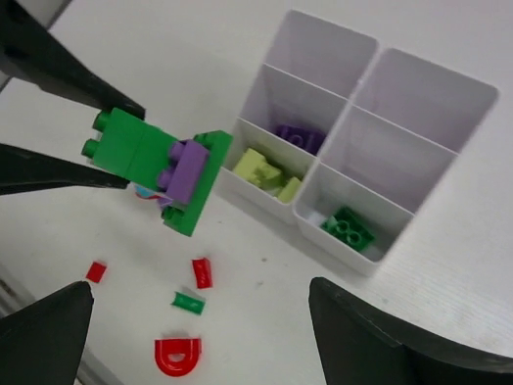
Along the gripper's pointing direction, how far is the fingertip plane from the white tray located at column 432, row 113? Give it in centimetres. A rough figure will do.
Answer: Roughly 22 cm.
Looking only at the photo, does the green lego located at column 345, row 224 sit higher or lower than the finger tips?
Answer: Higher.
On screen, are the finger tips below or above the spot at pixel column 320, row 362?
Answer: Above.
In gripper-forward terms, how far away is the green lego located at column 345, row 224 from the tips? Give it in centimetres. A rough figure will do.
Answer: Roughly 18 cm.
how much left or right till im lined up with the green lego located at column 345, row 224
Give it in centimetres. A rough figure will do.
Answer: 14 cm right.
